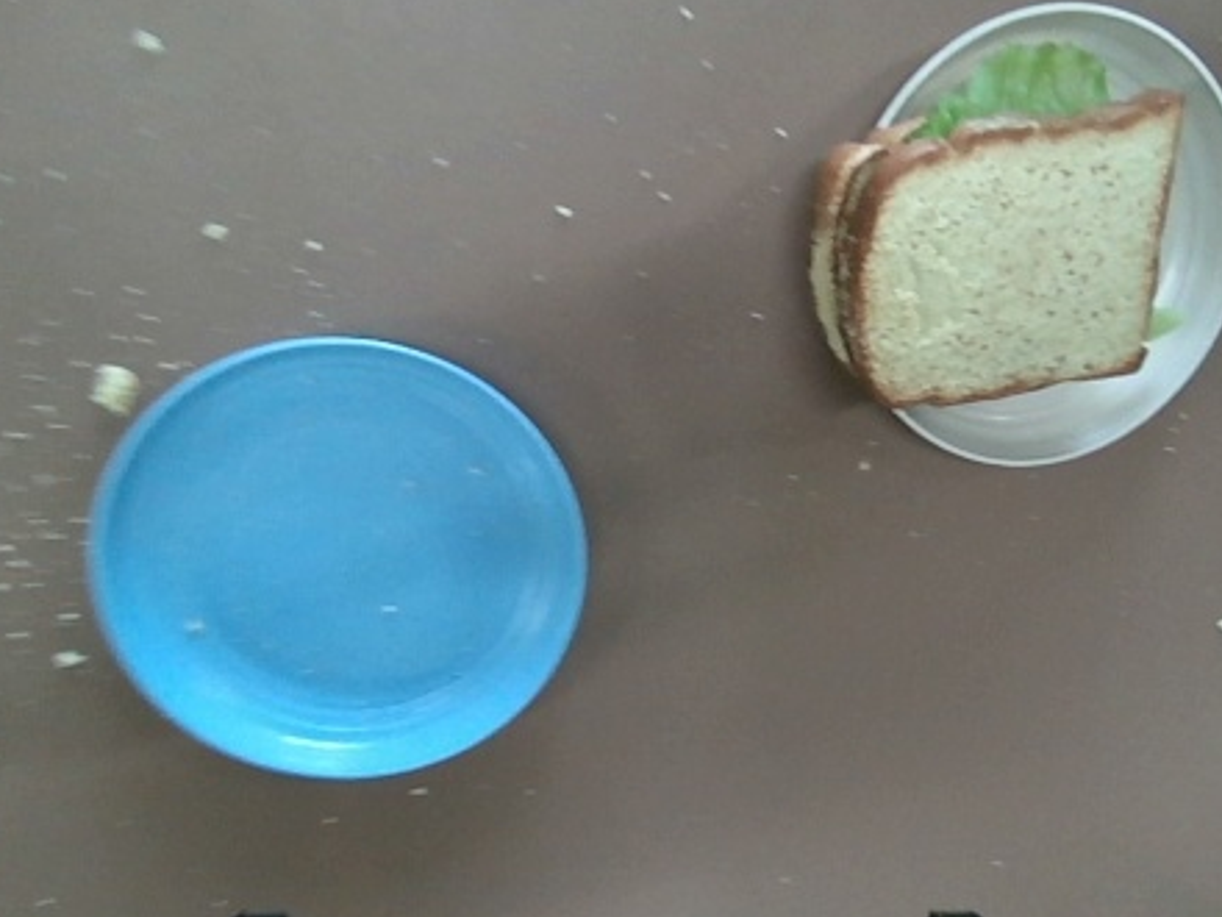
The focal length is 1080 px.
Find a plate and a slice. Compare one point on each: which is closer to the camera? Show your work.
Plate: pixel (334, 559), depth ≈ 46.9 cm
Slice: pixel (995, 273), depth ≈ 42.5 cm
Compare the depths: 42.5 < 46.9
Closer: slice
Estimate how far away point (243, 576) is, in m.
0.46
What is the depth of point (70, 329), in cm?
42.0
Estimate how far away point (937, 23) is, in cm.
45.4
